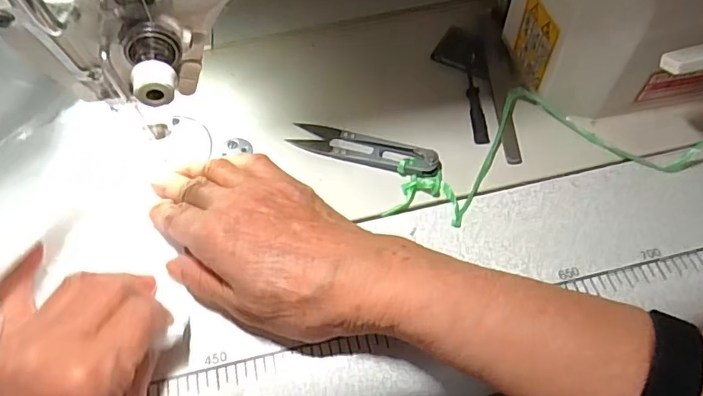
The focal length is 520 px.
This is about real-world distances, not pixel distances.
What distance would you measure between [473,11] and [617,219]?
0.662 feet

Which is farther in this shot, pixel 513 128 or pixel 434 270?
pixel 513 128

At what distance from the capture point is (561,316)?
9.19 inches

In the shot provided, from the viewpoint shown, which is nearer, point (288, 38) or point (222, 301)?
point (222, 301)

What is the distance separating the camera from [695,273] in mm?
290

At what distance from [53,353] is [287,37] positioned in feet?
0.921

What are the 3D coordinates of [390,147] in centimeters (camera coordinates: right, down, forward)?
(2.6, -3.3, 33.8)

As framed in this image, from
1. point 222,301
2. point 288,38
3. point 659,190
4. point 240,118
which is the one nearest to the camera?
point 222,301

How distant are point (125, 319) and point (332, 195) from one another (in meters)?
0.142

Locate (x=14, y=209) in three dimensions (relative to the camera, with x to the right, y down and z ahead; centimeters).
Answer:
(-17.1, 0.6, 26.3)

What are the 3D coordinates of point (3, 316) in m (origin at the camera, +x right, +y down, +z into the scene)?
(-0.157, 0.053, 0.234)

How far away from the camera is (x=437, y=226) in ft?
1.025

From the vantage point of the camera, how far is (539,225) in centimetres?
31.1

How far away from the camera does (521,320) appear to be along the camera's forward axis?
0.768ft

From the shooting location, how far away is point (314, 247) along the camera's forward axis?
0.257 meters

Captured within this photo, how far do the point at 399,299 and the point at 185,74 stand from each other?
0.162 m

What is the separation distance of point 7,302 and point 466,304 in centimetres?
21.1

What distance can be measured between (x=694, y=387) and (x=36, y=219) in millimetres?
318

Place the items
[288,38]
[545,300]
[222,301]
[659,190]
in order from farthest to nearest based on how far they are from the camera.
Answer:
[288,38] > [659,190] > [222,301] > [545,300]

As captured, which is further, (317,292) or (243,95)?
(243,95)

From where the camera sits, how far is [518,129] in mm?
349

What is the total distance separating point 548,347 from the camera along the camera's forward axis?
0.749 ft

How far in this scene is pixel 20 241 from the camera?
256mm
